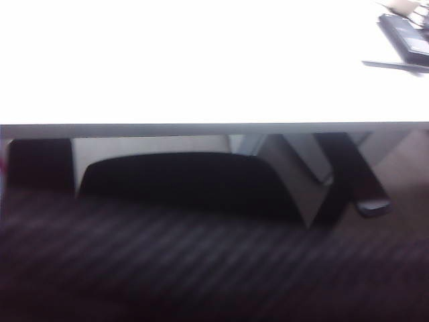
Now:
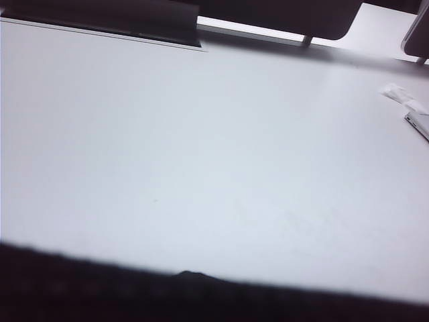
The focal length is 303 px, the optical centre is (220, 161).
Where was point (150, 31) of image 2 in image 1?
out of view
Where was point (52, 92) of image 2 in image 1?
out of view
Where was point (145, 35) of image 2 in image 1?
out of view
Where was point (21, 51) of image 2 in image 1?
out of view
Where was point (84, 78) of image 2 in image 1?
out of view
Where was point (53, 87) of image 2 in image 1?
out of view
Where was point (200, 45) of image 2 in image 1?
out of view
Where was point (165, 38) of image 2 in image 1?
out of view
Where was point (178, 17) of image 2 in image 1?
out of view
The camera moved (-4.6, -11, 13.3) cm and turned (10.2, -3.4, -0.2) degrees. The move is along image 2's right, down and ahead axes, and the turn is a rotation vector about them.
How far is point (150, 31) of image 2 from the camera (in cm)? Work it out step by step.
In image 1: out of view, so can't triangulate
Depth by eye ~ 69.6 cm
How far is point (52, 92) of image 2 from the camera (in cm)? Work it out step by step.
In image 1: out of view, so can't triangulate
Depth by eye ~ 45.1 cm
